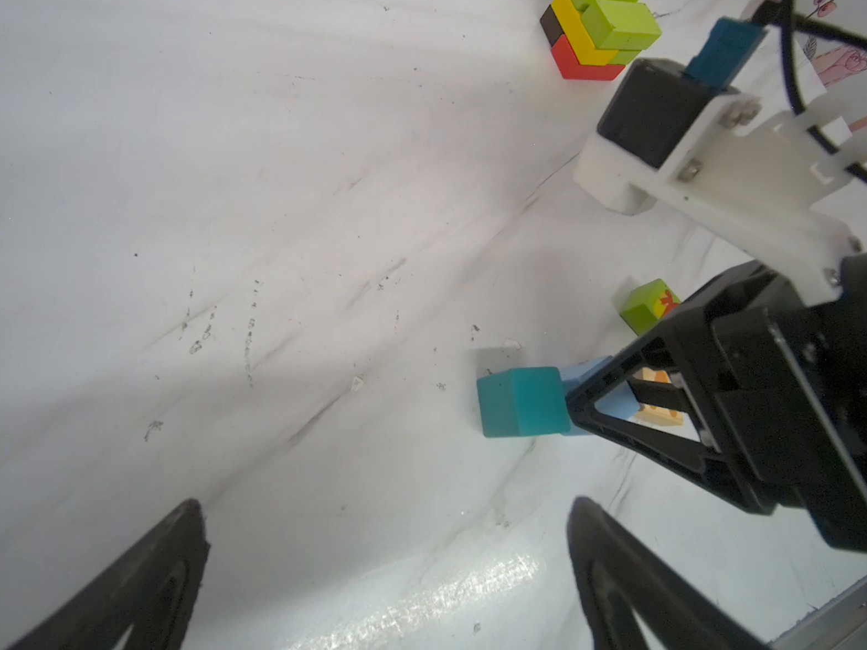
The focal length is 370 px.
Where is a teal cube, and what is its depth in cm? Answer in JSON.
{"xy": [520, 395], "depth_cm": 17.5}
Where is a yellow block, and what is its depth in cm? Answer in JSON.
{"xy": [594, 58], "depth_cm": 29.8}
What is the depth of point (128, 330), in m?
0.161
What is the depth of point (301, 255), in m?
0.195
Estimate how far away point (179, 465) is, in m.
0.152
